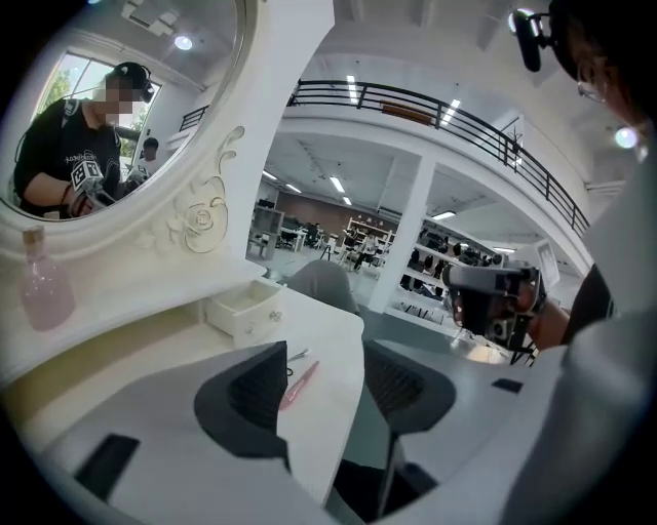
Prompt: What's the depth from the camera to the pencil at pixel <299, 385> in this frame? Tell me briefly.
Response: It's 206 mm away.

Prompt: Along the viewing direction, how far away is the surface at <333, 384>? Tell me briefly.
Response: Estimated at 226 mm.

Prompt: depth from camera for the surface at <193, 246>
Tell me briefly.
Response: Somewhere near 279 mm.

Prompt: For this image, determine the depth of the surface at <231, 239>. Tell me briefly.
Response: Somewhere near 435 mm.

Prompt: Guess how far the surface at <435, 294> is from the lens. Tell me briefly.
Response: I'd estimate 2819 mm.

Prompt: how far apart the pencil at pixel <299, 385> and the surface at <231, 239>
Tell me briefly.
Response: 437 mm or so.

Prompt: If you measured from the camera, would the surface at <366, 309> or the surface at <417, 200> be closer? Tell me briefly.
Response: The surface at <417, 200> is closer.

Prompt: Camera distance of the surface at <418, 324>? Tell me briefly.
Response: The surface at <418, 324> sits about 2534 mm away.

